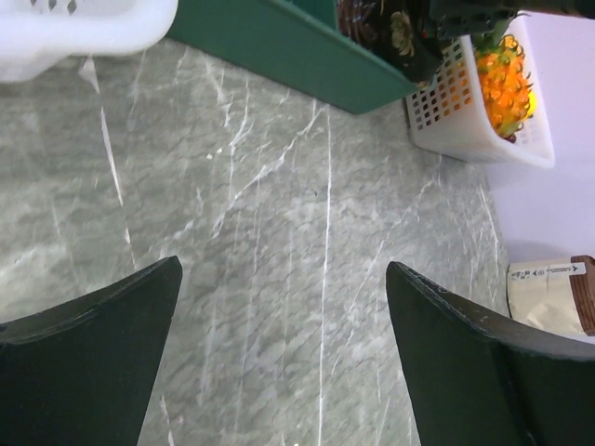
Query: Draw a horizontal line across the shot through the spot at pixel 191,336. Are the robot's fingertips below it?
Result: No.
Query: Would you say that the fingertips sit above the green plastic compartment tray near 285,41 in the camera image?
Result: No.
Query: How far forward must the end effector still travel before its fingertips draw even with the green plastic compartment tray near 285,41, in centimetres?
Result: Roughly 19.1cm ahead of the tips.
